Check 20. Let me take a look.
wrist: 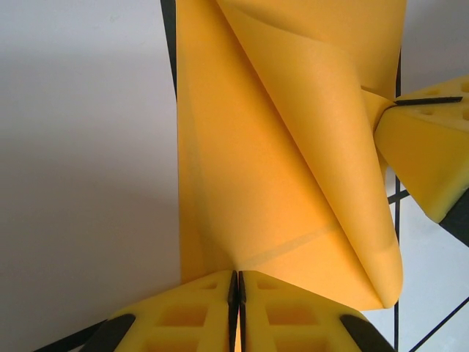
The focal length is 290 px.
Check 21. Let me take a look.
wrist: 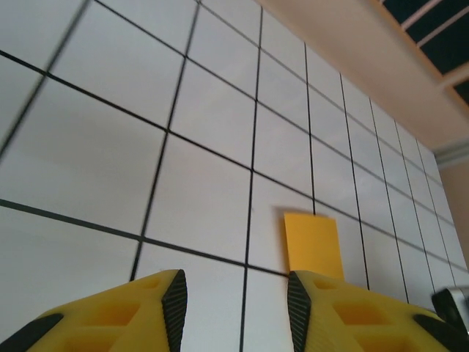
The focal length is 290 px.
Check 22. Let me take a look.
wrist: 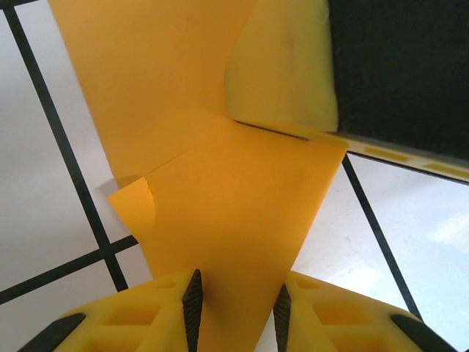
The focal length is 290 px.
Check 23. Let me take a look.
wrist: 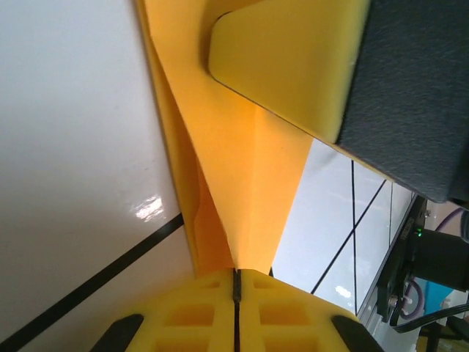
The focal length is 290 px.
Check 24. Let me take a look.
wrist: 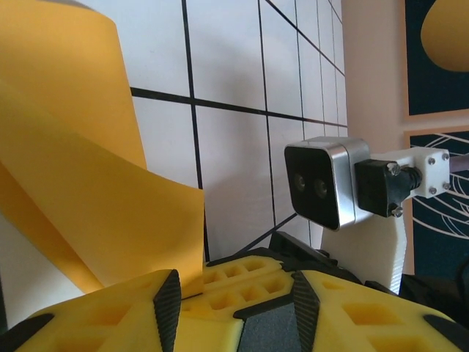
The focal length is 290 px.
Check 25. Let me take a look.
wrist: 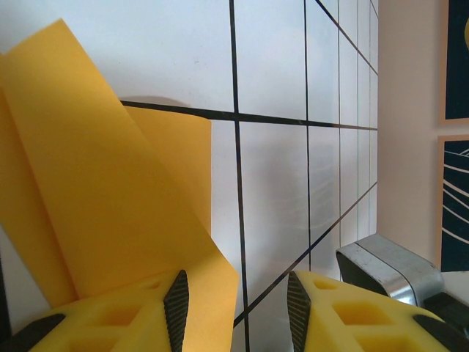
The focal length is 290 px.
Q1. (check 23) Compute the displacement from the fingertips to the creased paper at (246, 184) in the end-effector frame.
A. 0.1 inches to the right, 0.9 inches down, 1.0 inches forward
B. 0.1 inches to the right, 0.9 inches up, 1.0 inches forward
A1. B.

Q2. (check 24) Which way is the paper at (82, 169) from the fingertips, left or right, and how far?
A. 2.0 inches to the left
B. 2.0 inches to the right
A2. A.

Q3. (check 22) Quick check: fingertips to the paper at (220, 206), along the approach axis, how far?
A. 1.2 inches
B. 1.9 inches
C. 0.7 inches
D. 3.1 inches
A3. C.

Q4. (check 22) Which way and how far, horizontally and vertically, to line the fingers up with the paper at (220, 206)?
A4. 0.2 inches to the left, 0.7 inches up.

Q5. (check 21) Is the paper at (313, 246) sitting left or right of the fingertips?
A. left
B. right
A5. B.

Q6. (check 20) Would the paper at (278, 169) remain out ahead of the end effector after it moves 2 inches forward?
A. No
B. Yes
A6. A.

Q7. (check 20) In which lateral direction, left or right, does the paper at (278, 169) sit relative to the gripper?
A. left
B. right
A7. B.

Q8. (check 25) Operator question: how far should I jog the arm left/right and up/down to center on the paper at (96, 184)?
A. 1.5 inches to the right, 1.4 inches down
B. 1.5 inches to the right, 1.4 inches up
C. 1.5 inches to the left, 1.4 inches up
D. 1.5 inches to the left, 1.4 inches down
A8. C.

